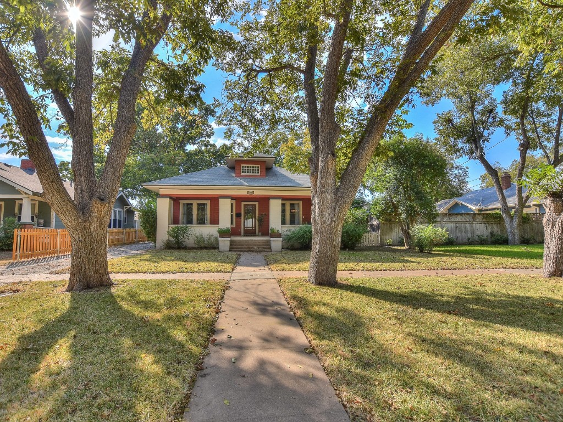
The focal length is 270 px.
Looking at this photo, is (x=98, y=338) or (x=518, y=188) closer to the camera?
(x=98, y=338)

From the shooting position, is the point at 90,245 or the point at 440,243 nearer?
the point at 90,245

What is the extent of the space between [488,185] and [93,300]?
53.5m

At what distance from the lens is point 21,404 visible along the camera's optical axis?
2.12 meters

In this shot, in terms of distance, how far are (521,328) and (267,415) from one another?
3.88 meters

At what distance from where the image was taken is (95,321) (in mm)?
3920

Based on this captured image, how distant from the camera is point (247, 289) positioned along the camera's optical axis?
6.01m

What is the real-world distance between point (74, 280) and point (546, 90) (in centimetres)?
2321

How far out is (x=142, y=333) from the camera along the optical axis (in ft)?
11.5

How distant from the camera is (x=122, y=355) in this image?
9.60 feet

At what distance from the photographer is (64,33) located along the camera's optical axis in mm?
5683

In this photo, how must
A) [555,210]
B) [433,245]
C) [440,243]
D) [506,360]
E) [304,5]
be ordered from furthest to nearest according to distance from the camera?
[440,243] → [433,245] → [555,210] → [304,5] → [506,360]

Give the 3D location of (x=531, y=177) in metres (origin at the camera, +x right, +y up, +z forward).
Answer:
(6.45, 0.86, 7.17)

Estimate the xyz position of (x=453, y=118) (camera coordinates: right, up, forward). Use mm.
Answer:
(12746, 6867, 20485)

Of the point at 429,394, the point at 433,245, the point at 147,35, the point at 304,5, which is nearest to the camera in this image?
the point at 429,394

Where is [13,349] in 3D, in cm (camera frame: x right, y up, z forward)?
(-308, -159, 299)

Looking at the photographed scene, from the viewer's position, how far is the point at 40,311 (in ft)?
14.0

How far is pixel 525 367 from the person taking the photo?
110 inches

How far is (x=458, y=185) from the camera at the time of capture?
138 feet

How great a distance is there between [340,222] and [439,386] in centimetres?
384

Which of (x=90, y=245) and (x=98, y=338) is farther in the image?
(x=90, y=245)

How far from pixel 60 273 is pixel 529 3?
14504 millimetres

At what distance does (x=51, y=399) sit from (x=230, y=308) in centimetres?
274
